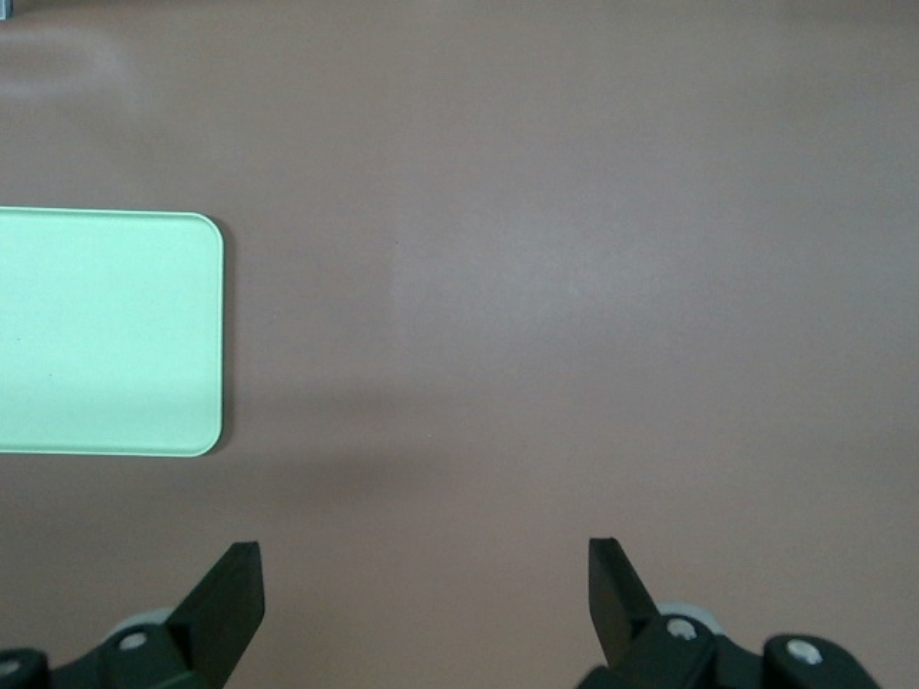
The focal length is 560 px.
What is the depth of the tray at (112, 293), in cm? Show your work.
True size ≈ 26.7 cm
Opposite edges: (111, 211), (111, 454)
Size in the image = 454 - 211 = 243 px
Distance = focal length · true size / size in the image = 560 · 26.7 / 243 = 61.5 cm
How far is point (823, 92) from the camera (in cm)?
60.5
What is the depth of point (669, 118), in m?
0.605
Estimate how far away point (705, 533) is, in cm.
62.8
